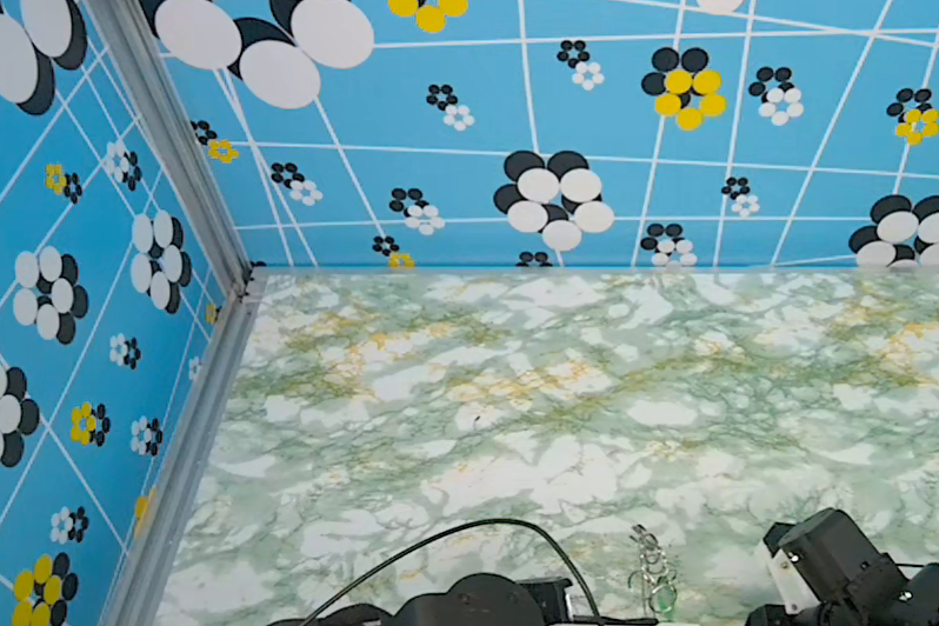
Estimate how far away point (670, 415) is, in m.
1.077
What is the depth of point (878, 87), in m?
1.042
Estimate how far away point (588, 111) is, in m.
1.070
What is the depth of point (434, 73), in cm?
102.4
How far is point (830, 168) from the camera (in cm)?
112.1
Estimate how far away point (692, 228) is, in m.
1.218
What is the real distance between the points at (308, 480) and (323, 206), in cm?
39.0
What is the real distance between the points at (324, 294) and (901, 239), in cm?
81.5
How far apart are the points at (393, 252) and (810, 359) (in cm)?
60.0
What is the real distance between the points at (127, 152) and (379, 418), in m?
0.420
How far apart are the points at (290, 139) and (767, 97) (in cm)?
60.0
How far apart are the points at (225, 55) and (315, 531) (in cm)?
55.8
